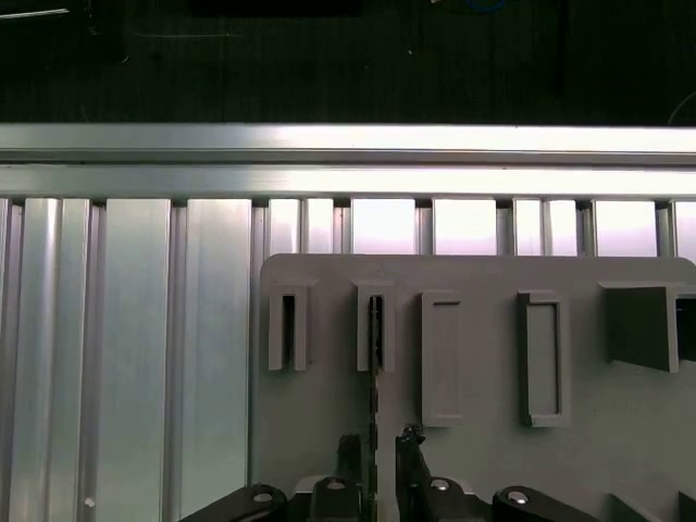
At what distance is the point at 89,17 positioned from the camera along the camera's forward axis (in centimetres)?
104.3

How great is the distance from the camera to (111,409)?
0.201 m

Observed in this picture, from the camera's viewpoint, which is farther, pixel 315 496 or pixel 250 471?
pixel 250 471

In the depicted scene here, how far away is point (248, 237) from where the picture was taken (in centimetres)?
20.7

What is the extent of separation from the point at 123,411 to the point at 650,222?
27.1cm

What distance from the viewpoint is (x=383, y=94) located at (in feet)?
3.445

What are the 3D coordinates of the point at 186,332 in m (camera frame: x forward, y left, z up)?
(0.204, 0.076, -0.031)

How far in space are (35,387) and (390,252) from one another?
0.591 ft

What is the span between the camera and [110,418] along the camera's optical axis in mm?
201

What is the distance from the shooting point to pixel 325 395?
0.650 feet

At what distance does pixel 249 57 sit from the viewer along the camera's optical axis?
104.9 centimetres

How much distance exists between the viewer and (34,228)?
0.675 feet

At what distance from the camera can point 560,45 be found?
1.063 metres

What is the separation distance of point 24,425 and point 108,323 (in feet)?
0.201

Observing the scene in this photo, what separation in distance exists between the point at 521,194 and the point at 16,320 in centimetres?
25.1

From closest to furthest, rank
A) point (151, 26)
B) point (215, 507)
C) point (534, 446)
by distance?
1. point (215, 507)
2. point (534, 446)
3. point (151, 26)

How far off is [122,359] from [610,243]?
242 mm

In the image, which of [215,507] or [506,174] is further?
[506,174]

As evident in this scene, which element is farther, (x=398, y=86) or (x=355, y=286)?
(x=398, y=86)

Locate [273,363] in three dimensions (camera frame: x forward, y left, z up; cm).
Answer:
(17.5, 3.0, -3.9)

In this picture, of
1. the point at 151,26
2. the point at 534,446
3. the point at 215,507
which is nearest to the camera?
the point at 215,507

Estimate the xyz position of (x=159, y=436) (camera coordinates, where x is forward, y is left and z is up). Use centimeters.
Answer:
(20.0, 8.7, -7.9)

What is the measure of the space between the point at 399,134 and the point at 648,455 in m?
0.190
